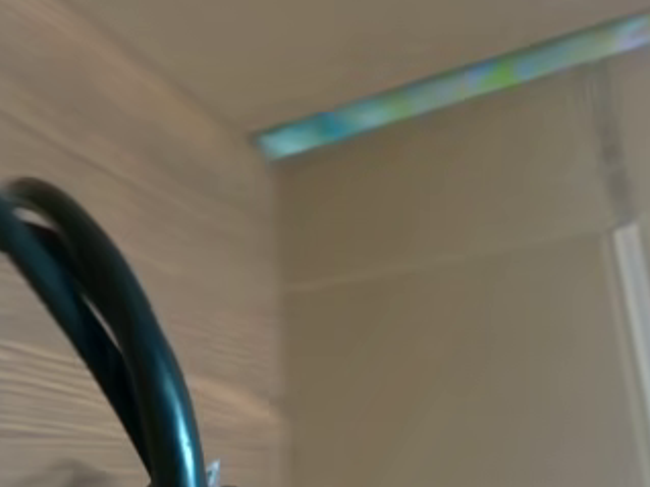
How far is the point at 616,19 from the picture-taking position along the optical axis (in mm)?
834

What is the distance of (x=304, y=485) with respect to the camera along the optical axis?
871mm

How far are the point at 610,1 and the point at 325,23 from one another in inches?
12.26

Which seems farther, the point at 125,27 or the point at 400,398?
the point at 400,398

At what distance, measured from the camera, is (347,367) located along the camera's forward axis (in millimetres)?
893

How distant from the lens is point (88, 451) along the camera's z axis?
57.0cm

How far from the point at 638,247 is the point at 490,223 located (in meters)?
0.160

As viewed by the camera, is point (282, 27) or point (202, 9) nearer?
point (202, 9)

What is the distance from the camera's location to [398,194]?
0.932 m

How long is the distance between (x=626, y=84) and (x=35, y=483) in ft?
2.534

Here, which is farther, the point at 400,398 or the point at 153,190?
the point at 400,398

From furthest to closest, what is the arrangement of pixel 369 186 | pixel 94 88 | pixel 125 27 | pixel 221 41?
pixel 369 186 > pixel 221 41 > pixel 125 27 > pixel 94 88

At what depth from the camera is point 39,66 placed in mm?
618

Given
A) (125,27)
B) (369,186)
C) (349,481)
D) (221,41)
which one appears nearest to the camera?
(125,27)

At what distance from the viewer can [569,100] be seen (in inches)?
34.27

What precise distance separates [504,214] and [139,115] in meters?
0.457

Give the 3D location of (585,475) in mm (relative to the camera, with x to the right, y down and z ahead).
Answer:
(272, 247, 744)

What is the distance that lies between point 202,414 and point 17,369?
0.880ft

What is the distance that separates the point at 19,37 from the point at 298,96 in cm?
39.3

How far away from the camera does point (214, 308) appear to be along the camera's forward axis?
81.0 cm

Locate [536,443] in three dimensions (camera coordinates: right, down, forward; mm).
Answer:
(230, 222, 772)

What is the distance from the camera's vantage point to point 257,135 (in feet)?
3.247

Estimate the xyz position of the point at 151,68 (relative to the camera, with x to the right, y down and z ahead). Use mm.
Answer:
(-212, -214, 797)
